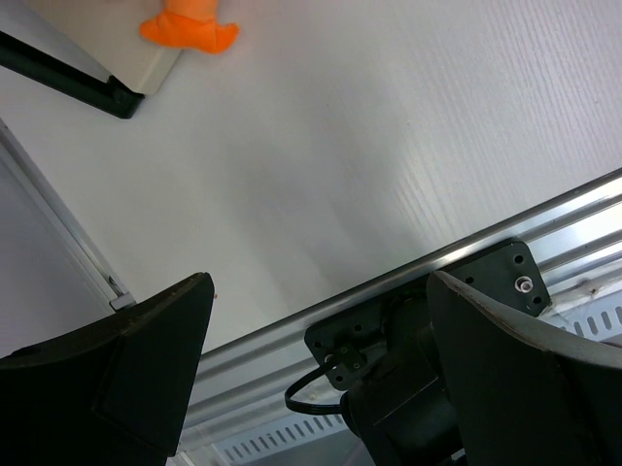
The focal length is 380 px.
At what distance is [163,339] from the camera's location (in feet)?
0.34

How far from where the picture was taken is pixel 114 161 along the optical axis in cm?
31.2

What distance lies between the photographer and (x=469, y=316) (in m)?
0.11

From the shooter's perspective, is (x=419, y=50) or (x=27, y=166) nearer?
(x=419, y=50)

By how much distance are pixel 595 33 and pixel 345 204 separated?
0.20 metres

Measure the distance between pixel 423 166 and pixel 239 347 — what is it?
0.765ft

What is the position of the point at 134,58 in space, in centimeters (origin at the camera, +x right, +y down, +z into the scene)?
(-12.3, -11.9, 25.5)

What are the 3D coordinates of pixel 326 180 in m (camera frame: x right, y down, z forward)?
(0.008, -0.042, 0.299)

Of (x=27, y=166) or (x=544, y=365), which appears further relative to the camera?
(x=27, y=166)

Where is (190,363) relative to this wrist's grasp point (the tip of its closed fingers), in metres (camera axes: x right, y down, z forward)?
(-0.043, 0.024, -0.023)

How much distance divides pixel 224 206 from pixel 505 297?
0.24m

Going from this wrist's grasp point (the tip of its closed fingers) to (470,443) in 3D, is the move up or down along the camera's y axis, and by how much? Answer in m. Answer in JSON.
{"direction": "down", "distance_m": 0.040}

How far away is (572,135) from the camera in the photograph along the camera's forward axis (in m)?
0.27

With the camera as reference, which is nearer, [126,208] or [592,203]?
[592,203]

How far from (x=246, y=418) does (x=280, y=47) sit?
345 mm

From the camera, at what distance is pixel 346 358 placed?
342 millimetres

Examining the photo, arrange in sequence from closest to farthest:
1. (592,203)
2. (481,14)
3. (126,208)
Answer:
(481,14)
(592,203)
(126,208)

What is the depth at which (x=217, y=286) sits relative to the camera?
0.34 meters

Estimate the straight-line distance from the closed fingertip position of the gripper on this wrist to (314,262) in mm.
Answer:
174

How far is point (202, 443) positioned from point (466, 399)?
37.8cm

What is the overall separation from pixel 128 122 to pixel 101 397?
10.85 inches

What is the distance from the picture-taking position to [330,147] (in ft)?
0.95

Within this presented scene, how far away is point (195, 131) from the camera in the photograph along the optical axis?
297 millimetres

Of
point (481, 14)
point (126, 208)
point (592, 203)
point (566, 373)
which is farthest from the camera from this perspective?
point (126, 208)

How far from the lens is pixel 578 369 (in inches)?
2.41

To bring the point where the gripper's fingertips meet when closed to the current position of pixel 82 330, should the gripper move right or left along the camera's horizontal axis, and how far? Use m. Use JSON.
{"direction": "left", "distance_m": 0.057}

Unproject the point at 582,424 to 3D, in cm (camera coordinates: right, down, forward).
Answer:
(4.3, 3.1, 6.1)
